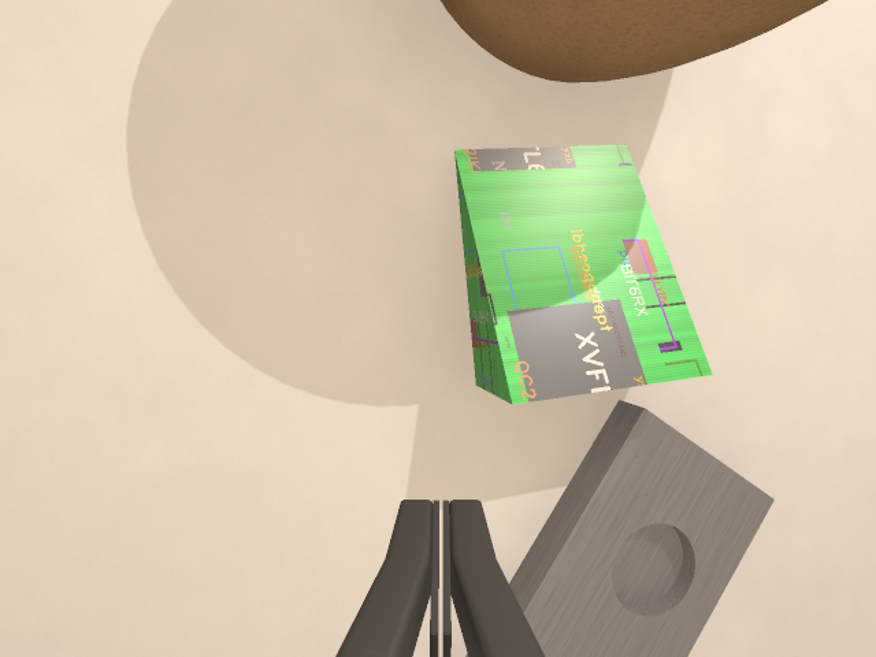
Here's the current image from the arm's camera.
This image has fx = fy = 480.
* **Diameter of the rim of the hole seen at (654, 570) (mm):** 38
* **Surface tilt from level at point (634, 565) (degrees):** 0
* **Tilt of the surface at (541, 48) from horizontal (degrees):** 75
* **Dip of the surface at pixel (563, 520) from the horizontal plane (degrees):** 90
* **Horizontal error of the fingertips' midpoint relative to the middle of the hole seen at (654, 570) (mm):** 110
